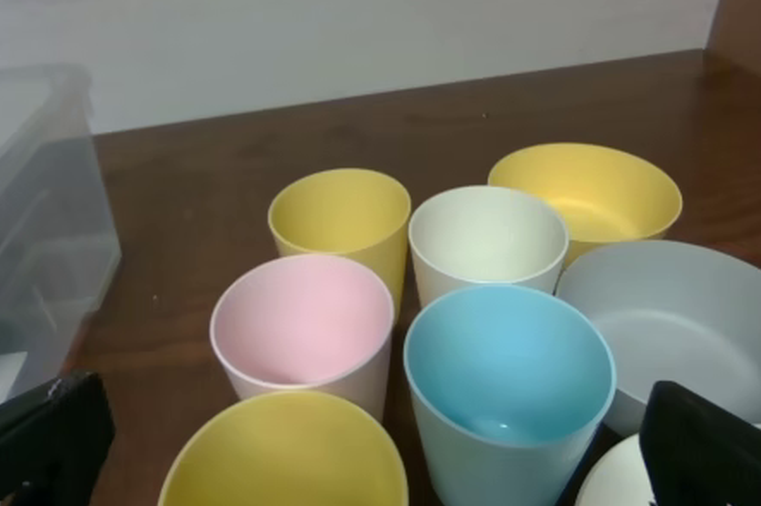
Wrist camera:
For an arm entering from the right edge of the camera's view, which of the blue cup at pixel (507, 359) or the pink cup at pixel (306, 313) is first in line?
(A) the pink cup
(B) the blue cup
(B) the blue cup
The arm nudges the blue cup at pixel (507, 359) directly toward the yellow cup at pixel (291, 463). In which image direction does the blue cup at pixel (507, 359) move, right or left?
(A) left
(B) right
(A) left
